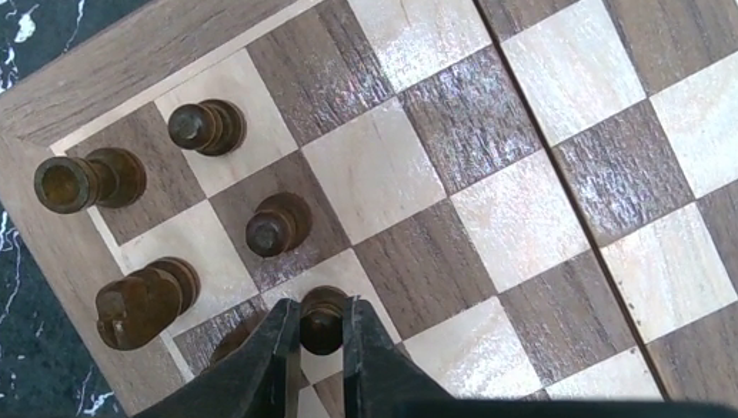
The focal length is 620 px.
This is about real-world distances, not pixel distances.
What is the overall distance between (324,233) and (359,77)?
4.3 cm

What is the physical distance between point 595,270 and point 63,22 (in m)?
0.176

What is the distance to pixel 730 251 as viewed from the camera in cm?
16.9

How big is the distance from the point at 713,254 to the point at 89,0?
197mm

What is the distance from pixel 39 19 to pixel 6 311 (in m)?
0.097

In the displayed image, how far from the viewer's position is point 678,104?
165mm

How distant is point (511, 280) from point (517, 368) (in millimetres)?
26

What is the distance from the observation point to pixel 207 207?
6.79 inches

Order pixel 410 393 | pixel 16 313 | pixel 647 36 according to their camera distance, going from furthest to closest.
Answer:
pixel 16 313, pixel 647 36, pixel 410 393

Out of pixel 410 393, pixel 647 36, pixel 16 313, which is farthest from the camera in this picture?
pixel 16 313

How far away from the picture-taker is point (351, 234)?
17.2cm

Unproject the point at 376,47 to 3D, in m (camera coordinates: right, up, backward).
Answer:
(0.002, 0.042, -0.166)

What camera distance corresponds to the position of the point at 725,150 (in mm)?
166

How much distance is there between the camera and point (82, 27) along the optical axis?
0.634 feet

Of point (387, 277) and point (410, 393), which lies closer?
point (410, 393)

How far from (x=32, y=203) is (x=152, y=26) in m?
0.061

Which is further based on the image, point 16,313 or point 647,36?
point 16,313

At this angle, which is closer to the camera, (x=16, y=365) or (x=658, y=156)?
(x=658, y=156)

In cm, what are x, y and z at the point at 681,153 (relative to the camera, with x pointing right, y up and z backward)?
(8.3, 1.5, -16.6)

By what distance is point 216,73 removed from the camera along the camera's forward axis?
16.8cm

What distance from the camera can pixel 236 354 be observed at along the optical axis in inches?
4.07

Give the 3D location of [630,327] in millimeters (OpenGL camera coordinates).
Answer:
(72, -33, -171)

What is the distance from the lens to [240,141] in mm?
169
